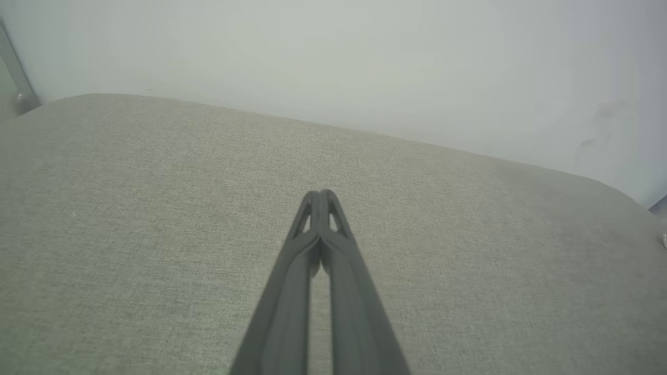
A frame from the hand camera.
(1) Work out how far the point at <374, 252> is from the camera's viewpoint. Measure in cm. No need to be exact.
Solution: 23 centimetres.
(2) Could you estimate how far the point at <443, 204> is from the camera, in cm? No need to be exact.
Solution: 31 centimetres.
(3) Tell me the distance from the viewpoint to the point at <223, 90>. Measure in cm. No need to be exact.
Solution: 58 centimetres.
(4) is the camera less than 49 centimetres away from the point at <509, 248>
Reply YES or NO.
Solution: YES.
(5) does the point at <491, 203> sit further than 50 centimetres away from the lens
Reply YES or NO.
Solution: NO.
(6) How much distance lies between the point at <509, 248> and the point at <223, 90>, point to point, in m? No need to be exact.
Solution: 0.60 metres.
